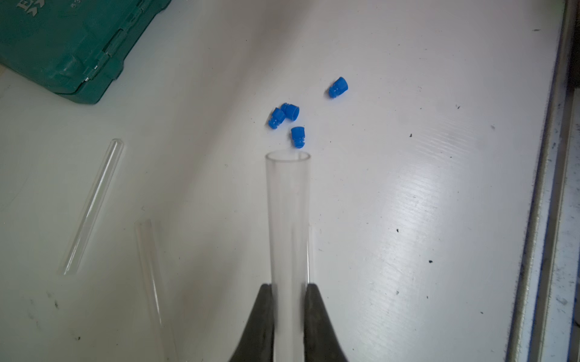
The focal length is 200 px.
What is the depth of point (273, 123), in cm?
24.0
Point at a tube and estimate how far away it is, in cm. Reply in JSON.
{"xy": [69, 265], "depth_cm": 22.8}
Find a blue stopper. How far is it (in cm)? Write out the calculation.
Location: (339, 87)
Endpoints: (329, 95), (346, 81)
Size in the image = sqrt((346 - 329)^2 + (95 - 81)^2) = 22 px
True size ≈ 2.5 cm
Depth = focal length * true size / size in the image = 200 * 2.5 / 22 = 22.7 cm
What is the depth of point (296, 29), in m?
0.28
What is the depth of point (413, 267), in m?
0.20
